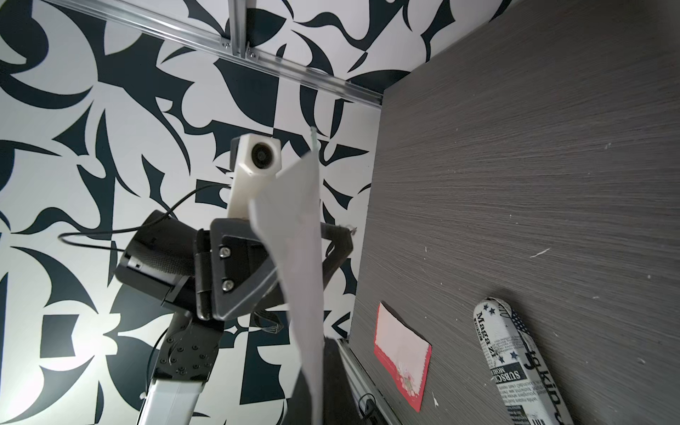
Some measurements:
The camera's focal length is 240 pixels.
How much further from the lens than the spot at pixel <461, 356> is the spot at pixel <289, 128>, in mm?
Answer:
approximately 301 mm
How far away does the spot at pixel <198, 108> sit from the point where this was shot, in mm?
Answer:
approximately 596 mm
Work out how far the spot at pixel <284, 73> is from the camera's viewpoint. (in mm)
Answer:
approximately 641 mm
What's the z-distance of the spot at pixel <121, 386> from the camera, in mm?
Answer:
approximately 580 mm
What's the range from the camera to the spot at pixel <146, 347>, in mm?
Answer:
approximately 591 mm
